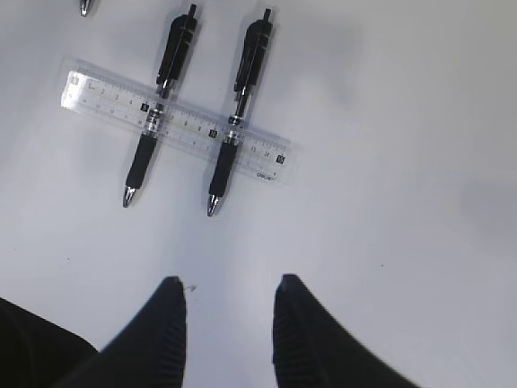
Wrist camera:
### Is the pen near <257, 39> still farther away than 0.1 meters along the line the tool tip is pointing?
yep

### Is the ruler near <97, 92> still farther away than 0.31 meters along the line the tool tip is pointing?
nope

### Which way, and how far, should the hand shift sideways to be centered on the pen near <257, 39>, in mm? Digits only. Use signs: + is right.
24

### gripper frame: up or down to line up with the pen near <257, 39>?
up

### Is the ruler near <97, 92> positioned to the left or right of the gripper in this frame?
left

